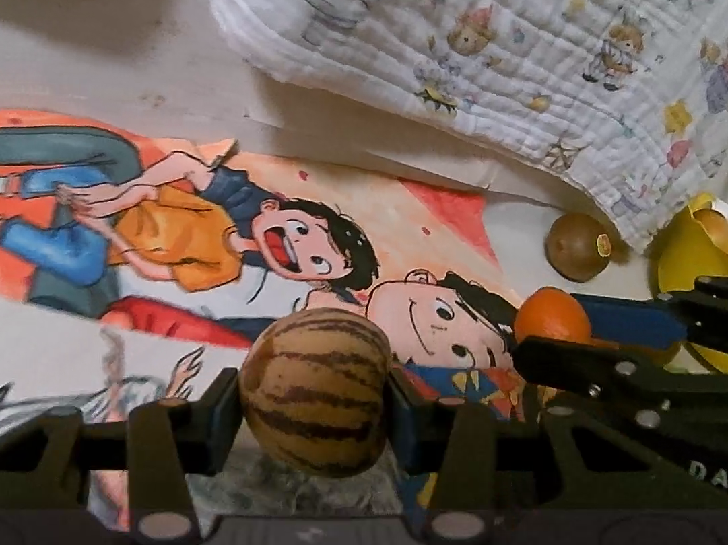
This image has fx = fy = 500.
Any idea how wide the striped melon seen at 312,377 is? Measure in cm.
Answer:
4.1 centimetres.
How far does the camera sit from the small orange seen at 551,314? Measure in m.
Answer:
0.181 metres.
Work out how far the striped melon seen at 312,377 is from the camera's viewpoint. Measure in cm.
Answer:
13.3 centimetres.
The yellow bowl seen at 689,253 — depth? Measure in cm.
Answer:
35.5 centimetres.
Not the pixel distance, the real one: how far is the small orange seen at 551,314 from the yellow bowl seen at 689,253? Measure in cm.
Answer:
30.3 centimetres.
